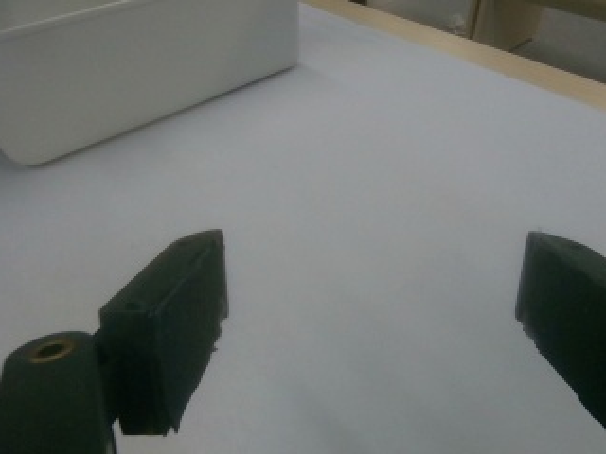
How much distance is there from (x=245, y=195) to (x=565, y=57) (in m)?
2.171

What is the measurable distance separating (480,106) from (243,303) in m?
0.264

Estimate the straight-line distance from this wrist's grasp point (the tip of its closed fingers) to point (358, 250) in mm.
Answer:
134

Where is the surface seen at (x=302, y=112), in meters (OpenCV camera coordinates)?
(0.000, -0.098, 0.355)

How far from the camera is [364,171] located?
0.968 feet

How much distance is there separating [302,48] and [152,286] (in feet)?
1.387

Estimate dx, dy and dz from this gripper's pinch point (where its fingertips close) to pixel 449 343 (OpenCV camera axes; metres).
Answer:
(0.055, 0.051, 0.087)

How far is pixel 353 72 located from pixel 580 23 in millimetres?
2431

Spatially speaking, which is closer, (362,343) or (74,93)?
(362,343)

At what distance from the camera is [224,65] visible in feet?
1.183

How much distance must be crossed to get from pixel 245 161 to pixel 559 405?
24.6 cm

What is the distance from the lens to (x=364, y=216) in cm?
26.4

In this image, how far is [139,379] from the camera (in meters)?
0.069

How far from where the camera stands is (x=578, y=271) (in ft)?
0.241

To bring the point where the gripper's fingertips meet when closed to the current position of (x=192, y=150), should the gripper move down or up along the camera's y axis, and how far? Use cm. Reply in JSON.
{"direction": "up", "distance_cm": 6.6}

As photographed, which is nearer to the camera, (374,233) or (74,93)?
(374,233)

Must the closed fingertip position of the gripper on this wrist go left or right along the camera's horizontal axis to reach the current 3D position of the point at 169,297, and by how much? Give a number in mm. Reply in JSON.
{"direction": "left", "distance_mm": 40}

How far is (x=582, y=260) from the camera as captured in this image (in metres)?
0.076

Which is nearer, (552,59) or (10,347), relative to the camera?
(10,347)

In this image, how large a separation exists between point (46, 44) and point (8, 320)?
0.574 feet

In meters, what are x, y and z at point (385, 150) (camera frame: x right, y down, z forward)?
(0.064, -0.059, 0.311)

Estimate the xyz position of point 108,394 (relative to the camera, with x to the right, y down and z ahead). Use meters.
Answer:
(-0.031, 0.027, 0.069)

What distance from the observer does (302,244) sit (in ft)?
0.824

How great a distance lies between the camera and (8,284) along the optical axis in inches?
9.76

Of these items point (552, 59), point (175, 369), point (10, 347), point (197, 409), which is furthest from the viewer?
point (552, 59)

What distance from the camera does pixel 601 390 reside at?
0.225 feet

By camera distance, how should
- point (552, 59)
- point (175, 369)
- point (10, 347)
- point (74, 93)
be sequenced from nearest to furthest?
point (175, 369)
point (10, 347)
point (74, 93)
point (552, 59)
